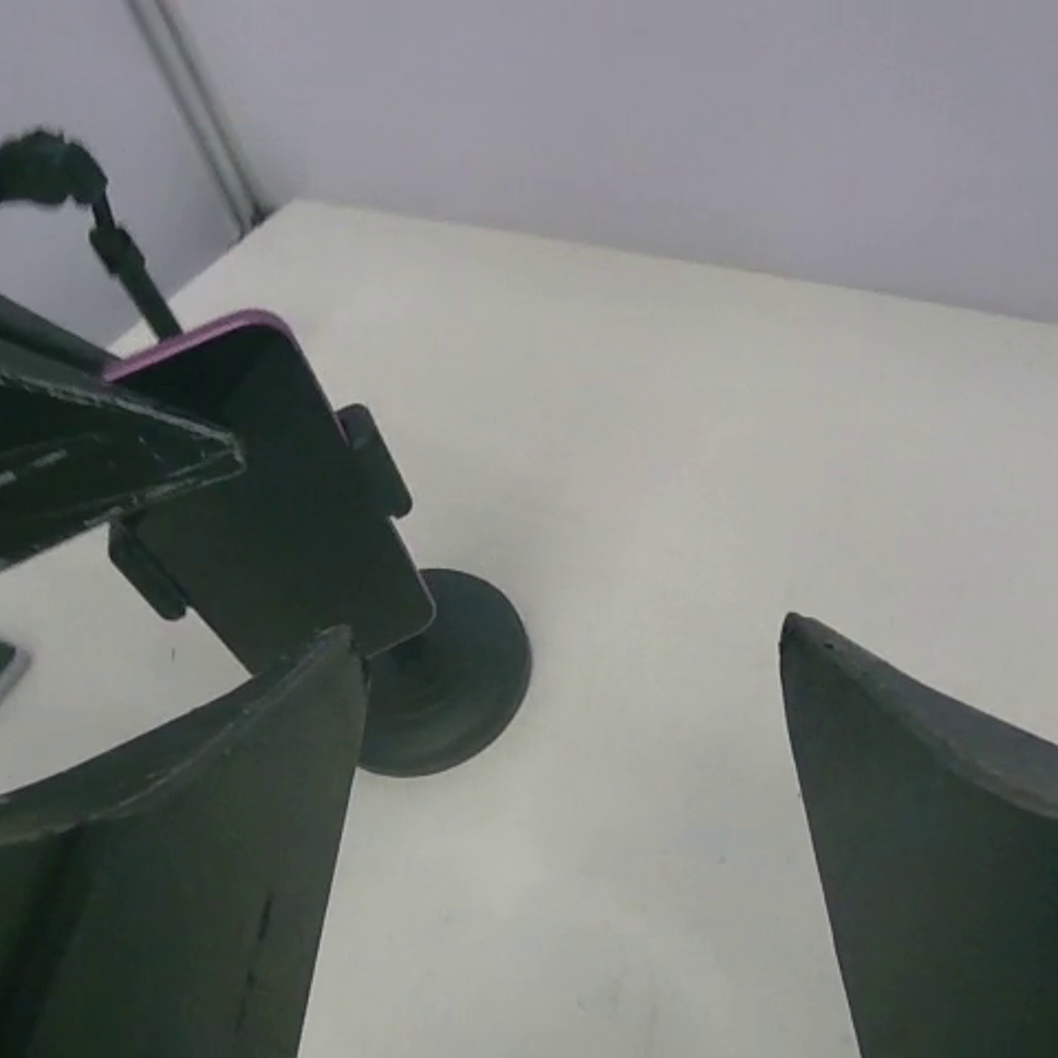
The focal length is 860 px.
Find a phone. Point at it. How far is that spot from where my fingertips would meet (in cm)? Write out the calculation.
Where the fingertips would meet: pixel (572, 641), depth ≈ 14.9 cm
Phone: pixel (281, 552), depth ≈ 28.1 cm
Ahead = object depth − fingertip depth = 28.1 − 14.9 = 13.2 cm
Right of the fingertips ≈ -9.7 cm
Down from the fingertips ≈ -1.4 cm
Straight-line distance = √(ahead² + right² + down²) = √(13.2² + (-9.7)² + (-1.4)²) = 16.4 cm
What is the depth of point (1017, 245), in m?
0.516
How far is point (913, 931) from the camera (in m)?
0.093
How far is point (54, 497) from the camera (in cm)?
22.7
